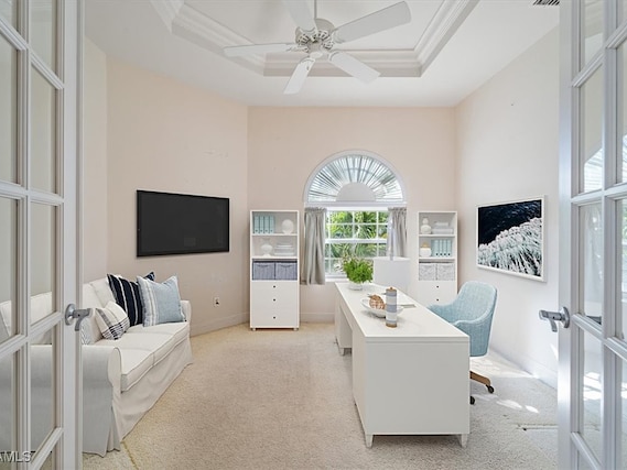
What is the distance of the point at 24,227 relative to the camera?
879 millimetres

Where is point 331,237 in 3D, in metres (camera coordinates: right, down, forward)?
(0.26, 0.03, 5.14)

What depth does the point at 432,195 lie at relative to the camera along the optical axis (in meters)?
4.95

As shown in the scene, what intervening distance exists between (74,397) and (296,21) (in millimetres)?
2468

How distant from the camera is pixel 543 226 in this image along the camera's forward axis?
3.03 m

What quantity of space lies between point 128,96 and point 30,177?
129 inches

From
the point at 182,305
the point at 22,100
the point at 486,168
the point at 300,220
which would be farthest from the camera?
the point at 300,220

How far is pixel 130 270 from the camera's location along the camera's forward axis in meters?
3.67

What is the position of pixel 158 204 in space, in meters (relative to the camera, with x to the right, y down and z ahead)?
(-1.76, -0.35, 3.91)

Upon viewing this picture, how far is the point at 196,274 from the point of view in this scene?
4330mm

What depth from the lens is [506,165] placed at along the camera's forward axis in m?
3.66

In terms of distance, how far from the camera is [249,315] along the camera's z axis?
15.8 feet

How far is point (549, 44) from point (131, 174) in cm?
414

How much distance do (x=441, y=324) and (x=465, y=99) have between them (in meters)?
3.50

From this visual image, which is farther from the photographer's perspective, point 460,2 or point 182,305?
point 182,305

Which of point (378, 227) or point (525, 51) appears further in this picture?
point (378, 227)

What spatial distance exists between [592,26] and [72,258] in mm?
1762

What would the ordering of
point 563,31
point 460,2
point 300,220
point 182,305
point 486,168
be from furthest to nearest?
1. point 300,220
2. point 486,168
3. point 182,305
4. point 460,2
5. point 563,31

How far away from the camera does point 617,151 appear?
870 millimetres

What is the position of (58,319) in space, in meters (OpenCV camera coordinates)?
(-0.78, 0.26, 1.06)

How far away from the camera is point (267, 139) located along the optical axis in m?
4.90

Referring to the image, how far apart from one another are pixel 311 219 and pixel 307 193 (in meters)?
0.39

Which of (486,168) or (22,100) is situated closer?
(22,100)
